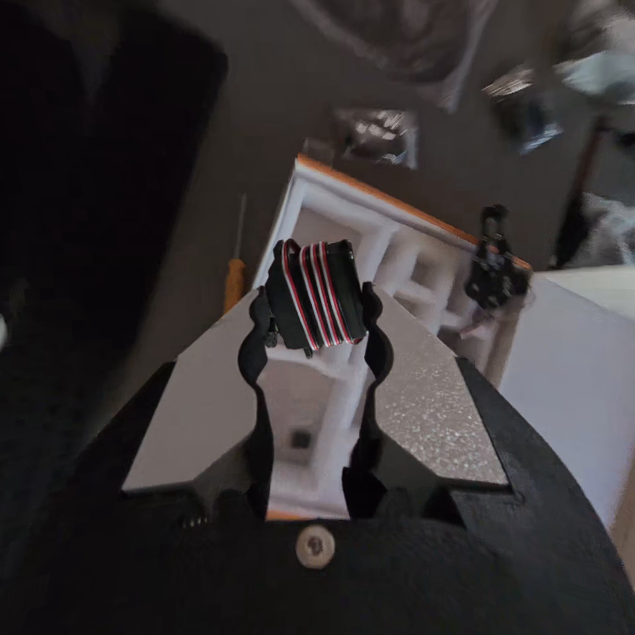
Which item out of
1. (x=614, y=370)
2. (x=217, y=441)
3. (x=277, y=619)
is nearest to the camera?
(x=277, y=619)

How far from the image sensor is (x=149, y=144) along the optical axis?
1.118 ft

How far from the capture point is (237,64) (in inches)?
14.47

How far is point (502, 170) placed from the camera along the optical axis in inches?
17.90

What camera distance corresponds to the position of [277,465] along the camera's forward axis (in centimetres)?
37.6

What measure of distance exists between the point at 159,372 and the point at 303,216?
12.66 inches

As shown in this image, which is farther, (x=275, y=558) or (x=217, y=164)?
(x=217, y=164)

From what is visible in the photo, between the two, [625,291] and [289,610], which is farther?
[625,291]

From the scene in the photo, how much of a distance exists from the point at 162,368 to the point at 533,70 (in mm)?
620

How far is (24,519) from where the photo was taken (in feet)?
1.074

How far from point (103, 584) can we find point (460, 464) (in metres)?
0.062

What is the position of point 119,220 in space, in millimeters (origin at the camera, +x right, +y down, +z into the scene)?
(-203, -100, 338)

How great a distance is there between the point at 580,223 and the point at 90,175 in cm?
63.9

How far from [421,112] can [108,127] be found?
0.363m

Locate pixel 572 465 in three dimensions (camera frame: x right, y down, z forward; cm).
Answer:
(32.3, 18.7, 41.3)

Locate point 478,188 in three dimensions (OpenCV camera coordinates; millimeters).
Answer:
(220, -177, 447)

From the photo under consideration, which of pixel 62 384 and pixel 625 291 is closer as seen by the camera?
pixel 62 384

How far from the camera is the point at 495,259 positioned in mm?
343

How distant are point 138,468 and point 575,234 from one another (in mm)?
615

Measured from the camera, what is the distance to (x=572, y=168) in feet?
1.583

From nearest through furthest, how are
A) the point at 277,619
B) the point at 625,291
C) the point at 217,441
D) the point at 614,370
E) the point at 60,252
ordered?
1. the point at 277,619
2. the point at 217,441
3. the point at 60,252
4. the point at 625,291
5. the point at 614,370

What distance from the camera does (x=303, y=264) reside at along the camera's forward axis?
0.135 metres

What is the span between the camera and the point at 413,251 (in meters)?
0.355
